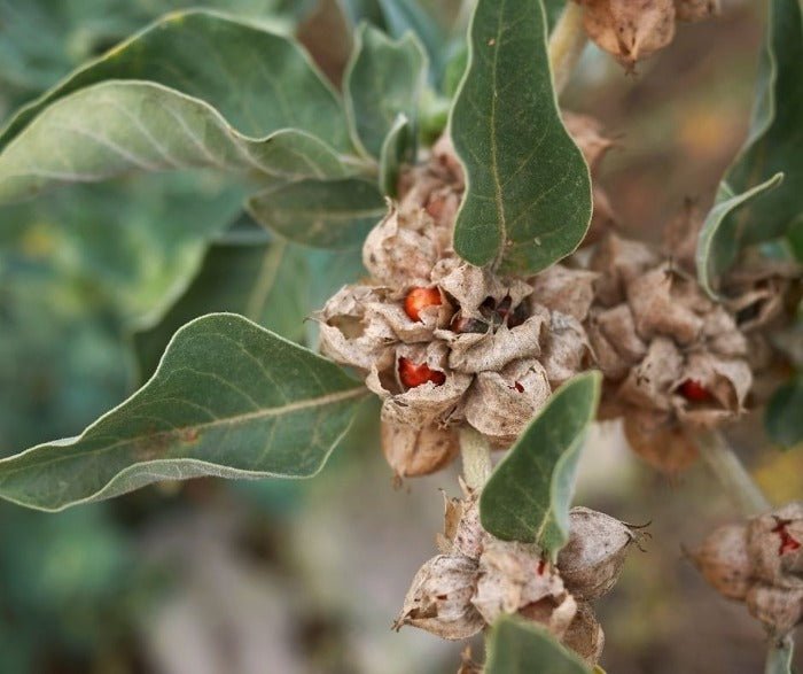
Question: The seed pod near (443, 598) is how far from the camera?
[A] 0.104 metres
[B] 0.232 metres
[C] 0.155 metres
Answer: B

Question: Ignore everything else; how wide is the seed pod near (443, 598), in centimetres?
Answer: 1.2 centimetres

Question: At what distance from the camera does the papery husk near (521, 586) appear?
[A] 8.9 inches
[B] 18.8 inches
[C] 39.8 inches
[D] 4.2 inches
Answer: A

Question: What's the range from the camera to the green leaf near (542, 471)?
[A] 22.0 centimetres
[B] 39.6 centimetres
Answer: A

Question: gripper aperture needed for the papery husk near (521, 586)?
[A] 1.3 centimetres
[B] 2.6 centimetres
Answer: A

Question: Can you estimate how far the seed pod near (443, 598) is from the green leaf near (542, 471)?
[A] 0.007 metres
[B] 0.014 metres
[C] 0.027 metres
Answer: C

